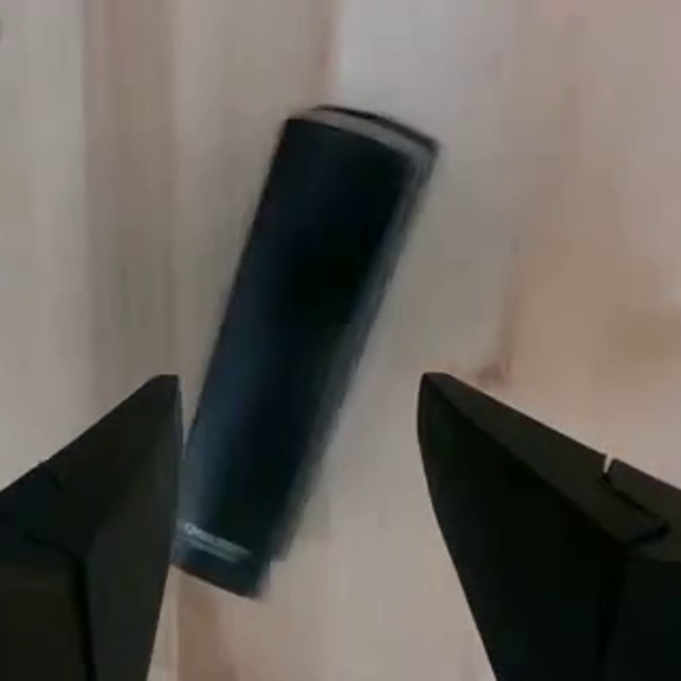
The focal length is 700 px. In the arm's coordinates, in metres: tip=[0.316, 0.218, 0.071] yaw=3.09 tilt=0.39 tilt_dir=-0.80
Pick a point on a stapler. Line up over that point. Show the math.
Stapler: pixel (305, 350)
Spot straight below the gripper: (371, 343)
Gap right in the image: about -0.015 m
Gap up in the image: about -0.002 m
Image right, in the arm's axes = (cos(yaw), sin(yaw)) = (cos(3.09), sin(3.09)) = (-0.999, 0.052)
Image up, in the arm's axes = (-sin(yaw), cos(yaw)) = (-0.052, -0.999)
Move = gap right * image right + gap up * image up = -0.015 * (-0.999, 0.052) + (-0.002) * (-0.052, -0.999) = (0.015, 0.001) m
Goal = tip + move = (0.316, 0.218) + (0.015, 0.001) = (0.331, 0.219) m
Length of the move = sqrt(0.015^2 + 0.001^2) = 0.015 m
Already lined up (within 0.02 m)? 0.015 < 0.02, so yes
